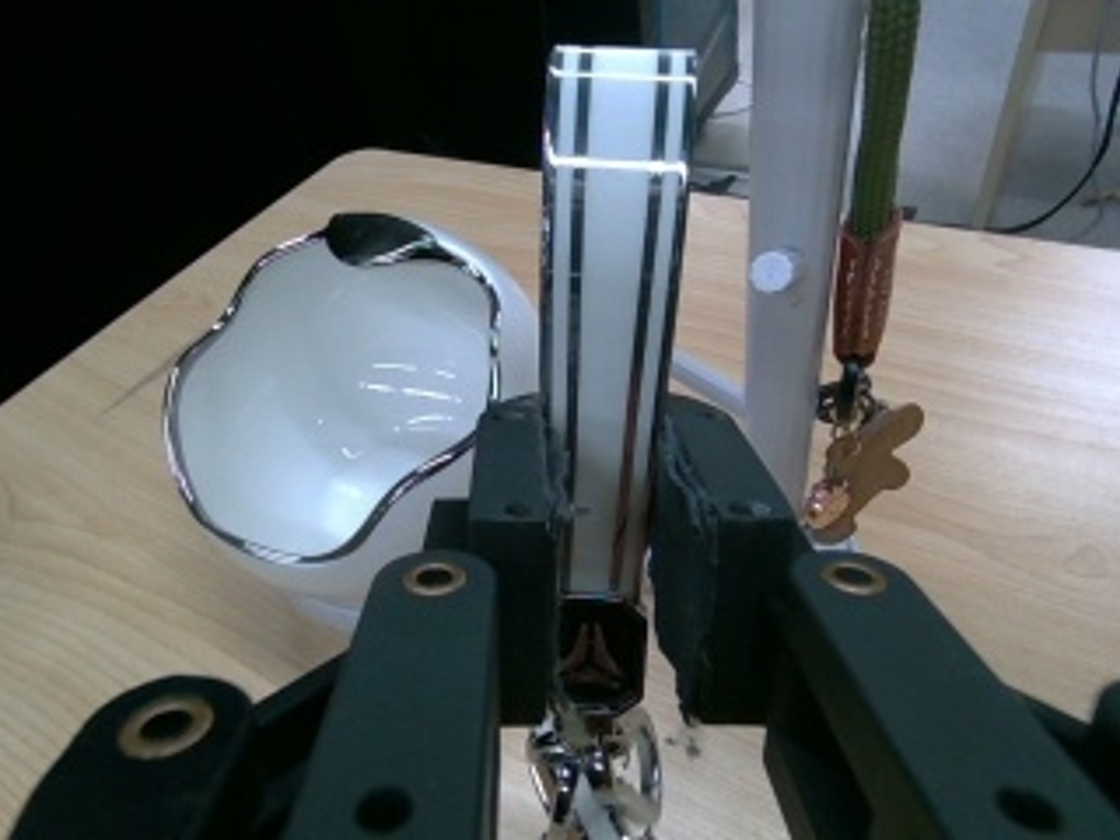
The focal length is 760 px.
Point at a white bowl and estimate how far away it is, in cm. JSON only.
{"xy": [323, 421], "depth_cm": 31.0}
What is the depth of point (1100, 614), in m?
0.239
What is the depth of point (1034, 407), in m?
0.301
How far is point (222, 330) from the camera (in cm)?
28.0
